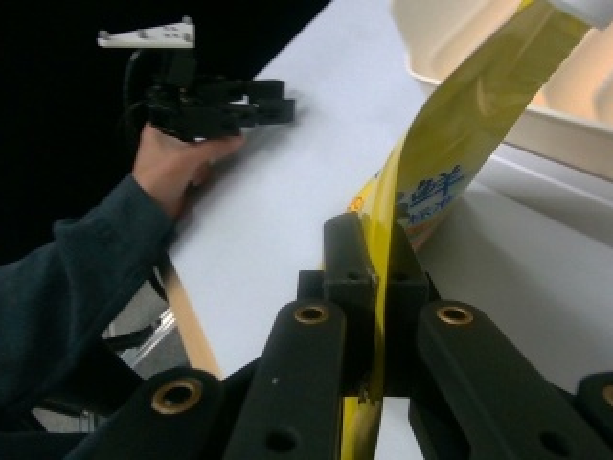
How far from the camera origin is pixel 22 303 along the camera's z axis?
0.391m

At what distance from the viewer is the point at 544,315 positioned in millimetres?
191

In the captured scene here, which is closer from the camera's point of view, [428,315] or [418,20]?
[428,315]

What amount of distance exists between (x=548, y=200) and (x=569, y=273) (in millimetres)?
46

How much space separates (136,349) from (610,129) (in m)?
1.550

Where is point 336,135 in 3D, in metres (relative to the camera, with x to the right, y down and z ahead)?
(0.027, -0.085, 0.374)

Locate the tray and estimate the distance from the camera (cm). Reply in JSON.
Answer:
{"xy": [602, 106], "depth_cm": 23.5}

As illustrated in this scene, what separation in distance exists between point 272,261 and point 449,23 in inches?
8.24

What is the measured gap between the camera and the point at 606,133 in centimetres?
17.1

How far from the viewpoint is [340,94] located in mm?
411

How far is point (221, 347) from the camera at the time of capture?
0.303 m

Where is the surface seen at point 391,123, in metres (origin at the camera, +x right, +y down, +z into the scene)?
(0.070, -0.087, 0.338)

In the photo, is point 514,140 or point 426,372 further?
point 514,140

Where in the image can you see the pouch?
(449,163)

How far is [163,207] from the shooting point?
16.00 inches

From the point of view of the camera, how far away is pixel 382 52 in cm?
41.2

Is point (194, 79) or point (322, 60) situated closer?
point (194, 79)

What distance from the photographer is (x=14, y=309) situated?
1.280ft

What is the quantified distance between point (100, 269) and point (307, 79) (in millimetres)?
292
